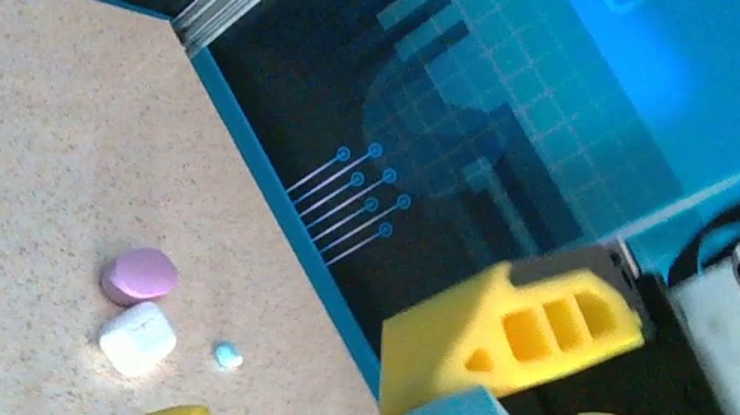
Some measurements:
Question: Which side of centre, right or left, is the only one the part of the white case at (135, 338) is present in?
Answer: left

Question: Someone sees this photo directly on a screen. Which half, right or left, should they look at to find the rounded purple case at (138, 273)?
Answer: left

Question: Right or left: which direction should I push the rounded purple case at (138, 273) to widen its gap from the photo's centre line?
Answer: left

